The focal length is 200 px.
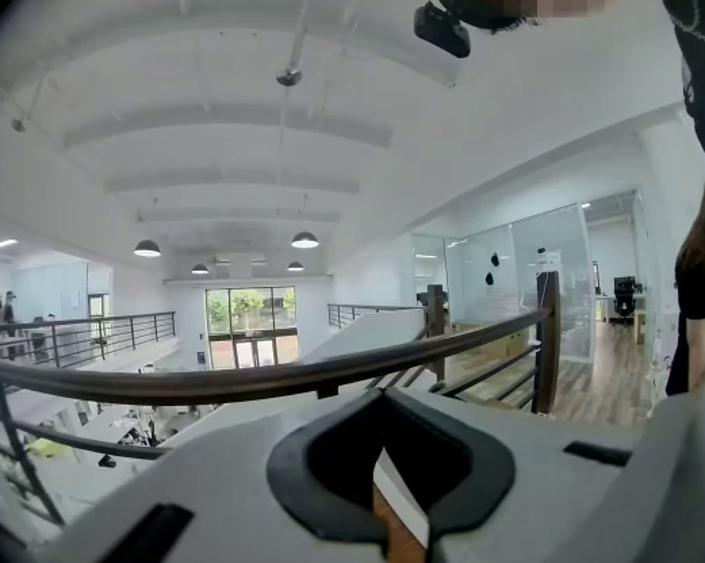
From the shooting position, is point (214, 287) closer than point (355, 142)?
No

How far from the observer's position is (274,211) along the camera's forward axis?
528.7 cm

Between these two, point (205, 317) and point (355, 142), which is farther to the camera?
point (205, 317)

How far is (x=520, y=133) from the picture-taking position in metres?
1.21

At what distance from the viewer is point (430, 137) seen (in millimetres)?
2280

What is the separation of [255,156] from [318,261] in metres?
3.93

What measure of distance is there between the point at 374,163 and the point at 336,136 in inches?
43.75

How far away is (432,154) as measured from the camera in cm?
229.8

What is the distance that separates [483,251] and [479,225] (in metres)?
0.55

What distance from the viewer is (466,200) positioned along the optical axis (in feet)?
6.80

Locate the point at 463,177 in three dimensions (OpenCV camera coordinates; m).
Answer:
(1.165, -1.135, 1.877)

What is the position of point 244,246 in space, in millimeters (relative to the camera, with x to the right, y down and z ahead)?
(-3528, -1126, 6341)

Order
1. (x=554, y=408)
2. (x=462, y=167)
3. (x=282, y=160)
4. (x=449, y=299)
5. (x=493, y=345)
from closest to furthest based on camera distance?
(x=554, y=408) < (x=462, y=167) < (x=493, y=345) < (x=282, y=160) < (x=449, y=299)

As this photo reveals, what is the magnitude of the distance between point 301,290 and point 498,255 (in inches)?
225.98

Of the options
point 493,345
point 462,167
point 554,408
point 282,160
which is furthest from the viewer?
point 282,160

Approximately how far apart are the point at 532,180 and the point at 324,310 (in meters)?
6.50

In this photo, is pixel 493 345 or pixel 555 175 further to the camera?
pixel 493 345

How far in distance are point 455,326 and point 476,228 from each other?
219.8 centimetres

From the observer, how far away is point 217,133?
8.664 feet

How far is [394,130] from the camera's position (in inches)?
116.51

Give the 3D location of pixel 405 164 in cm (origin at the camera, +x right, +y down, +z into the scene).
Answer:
(77.9, -182.7, 286.0)

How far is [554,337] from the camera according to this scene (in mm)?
1099

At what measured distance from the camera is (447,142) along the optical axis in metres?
2.03
